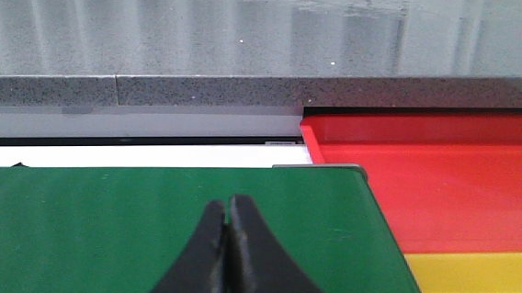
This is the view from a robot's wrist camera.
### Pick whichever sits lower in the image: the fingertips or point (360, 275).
Point (360, 275)

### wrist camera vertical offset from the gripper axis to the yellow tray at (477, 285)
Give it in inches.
6.5 down

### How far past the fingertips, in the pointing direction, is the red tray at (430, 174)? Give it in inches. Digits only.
13.0

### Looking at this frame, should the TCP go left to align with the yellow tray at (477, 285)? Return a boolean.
False

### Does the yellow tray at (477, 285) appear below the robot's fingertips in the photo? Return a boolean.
True

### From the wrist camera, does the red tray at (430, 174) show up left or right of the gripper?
right

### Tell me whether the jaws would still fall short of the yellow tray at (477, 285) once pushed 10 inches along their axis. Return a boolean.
False

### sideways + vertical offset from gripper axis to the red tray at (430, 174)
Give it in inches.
8.6 right and 6.5 down

